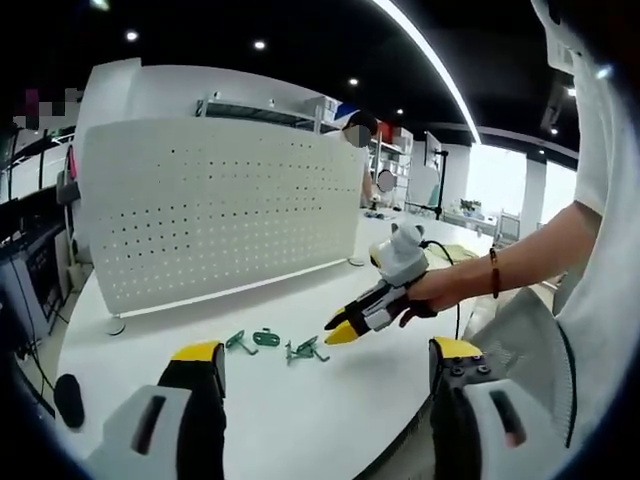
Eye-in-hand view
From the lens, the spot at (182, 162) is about 294 millimetres away.
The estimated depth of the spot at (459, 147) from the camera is 4522 millimetres.
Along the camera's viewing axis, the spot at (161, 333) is 271 millimetres out.
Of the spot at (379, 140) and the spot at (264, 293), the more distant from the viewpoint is the spot at (379, 140).
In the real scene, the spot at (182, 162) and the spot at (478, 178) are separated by 6103 millimetres, point to point.
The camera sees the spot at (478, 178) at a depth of 4300 millimetres.
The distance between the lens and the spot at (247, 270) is 458 millimetres.
